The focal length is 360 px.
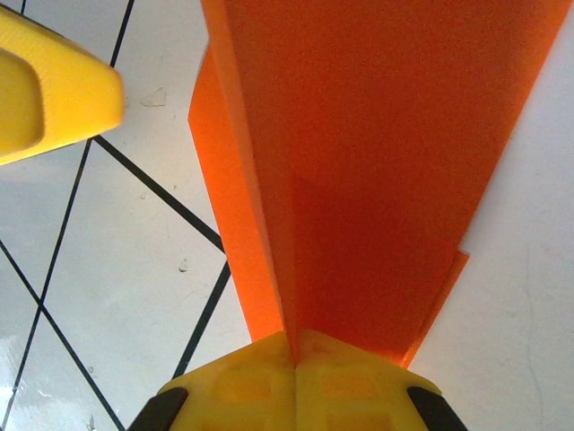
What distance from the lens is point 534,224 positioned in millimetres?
73

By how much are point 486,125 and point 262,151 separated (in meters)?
0.06

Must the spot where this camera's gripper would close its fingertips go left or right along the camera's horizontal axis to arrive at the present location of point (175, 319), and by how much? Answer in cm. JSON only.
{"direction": "left", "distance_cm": 4.4}

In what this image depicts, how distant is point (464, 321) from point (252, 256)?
6.0 centimetres

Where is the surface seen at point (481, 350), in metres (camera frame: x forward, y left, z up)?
(0.079, -0.044, -0.029)

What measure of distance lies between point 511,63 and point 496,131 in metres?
0.01

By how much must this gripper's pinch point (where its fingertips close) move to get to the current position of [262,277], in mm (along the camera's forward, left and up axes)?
(15, 9, 17)

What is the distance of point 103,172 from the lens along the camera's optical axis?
157mm

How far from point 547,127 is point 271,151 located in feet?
0.22

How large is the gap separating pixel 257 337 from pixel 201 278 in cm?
3.0

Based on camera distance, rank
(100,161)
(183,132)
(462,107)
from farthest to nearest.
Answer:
(100,161) → (183,132) → (462,107)

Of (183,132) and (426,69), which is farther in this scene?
(183,132)

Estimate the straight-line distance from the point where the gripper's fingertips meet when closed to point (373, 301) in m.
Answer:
0.02

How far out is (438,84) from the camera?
0.08m

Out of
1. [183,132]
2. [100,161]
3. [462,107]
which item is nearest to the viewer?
[462,107]

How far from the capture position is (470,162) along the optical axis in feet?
0.26

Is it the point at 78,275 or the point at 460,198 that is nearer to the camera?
the point at 460,198

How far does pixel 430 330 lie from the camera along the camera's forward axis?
0.277ft

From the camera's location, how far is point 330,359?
7.4 centimetres

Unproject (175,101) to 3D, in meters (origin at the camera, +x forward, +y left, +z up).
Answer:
(0.131, 0.041, 0.044)

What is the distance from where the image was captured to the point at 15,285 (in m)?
0.21

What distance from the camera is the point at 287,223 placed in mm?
102

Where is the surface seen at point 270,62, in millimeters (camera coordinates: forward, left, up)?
(104, 5, 46)

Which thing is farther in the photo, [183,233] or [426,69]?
[183,233]

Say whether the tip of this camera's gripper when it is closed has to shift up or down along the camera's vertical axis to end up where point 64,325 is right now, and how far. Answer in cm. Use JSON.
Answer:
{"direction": "down", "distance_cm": 1.9}

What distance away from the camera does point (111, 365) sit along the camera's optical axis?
0.509 ft

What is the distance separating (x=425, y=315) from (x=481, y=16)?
2.66 inches
